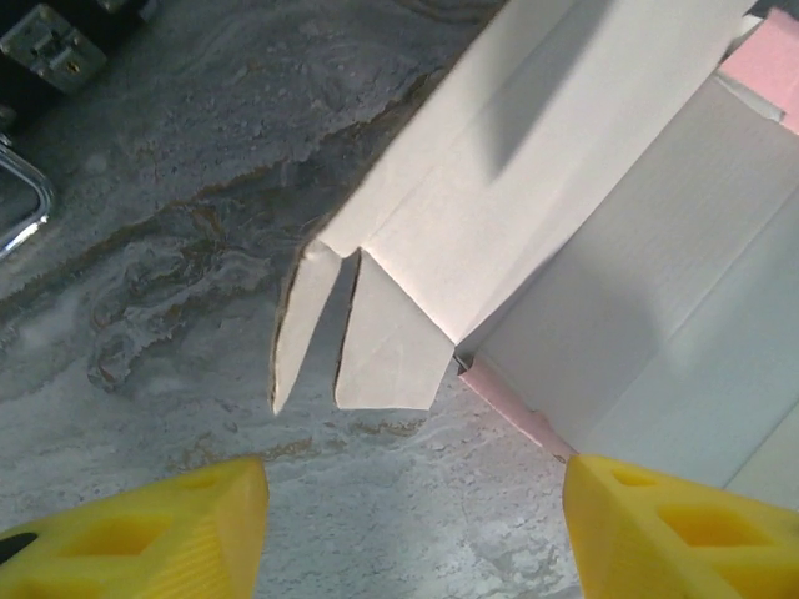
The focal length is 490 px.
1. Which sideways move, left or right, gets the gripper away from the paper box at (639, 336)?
left
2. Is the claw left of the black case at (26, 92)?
no
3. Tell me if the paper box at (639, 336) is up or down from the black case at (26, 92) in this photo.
down
